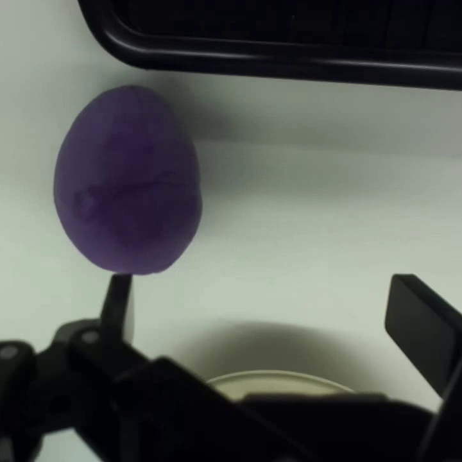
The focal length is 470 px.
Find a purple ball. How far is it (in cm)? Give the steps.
Pixel: (128, 177)
Endpoints: (118, 88), (134, 273)
Size in the image = √((134 − 118)² + (273 − 88)²) = 186 px
True size ≈ 8.2 cm
Depth = focal length × true size ÷ size in the image = 470 × 8.2 ÷ 186 = 20.7 cm
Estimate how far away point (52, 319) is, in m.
0.28
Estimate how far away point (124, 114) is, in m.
0.20
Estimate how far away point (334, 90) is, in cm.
22.9
